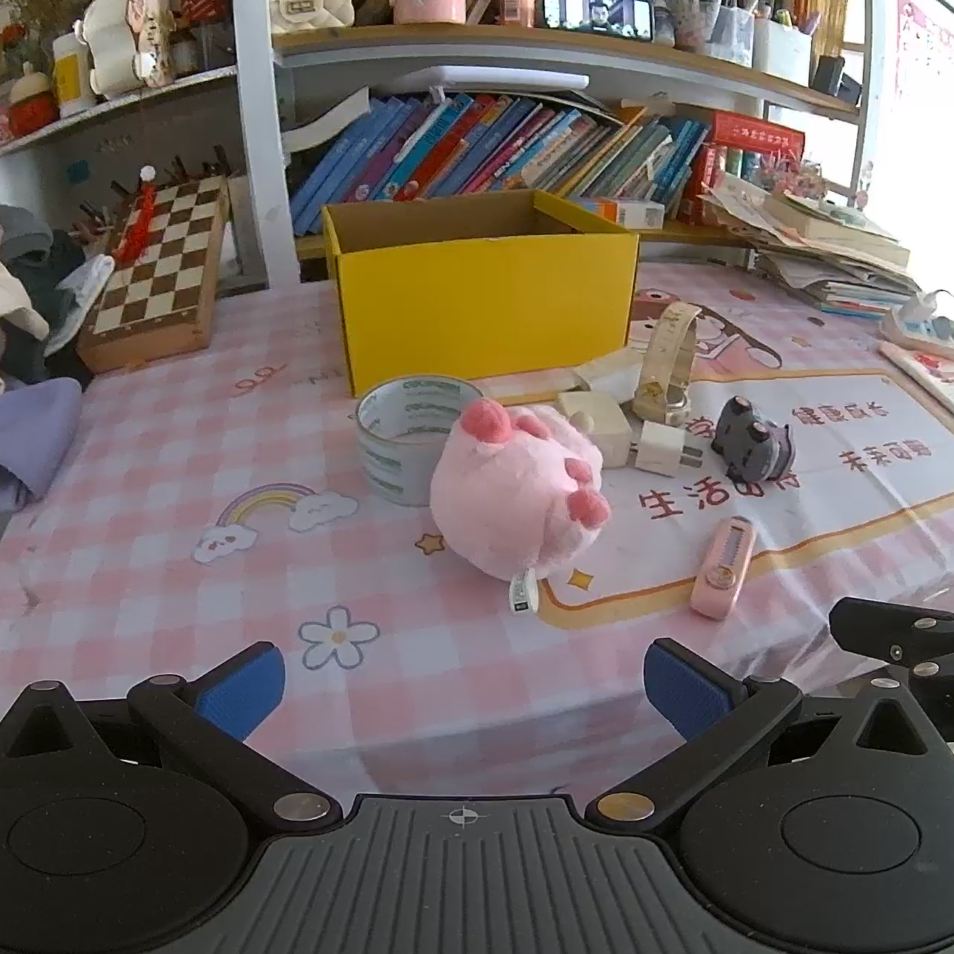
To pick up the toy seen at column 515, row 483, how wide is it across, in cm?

8.0 centimeters.

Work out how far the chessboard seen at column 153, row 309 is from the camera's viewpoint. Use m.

0.469 meters.

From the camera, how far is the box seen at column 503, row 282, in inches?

15.1 inches.

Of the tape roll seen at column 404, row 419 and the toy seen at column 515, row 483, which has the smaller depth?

The toy.

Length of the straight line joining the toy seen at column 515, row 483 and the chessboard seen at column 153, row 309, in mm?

450 millimeters.

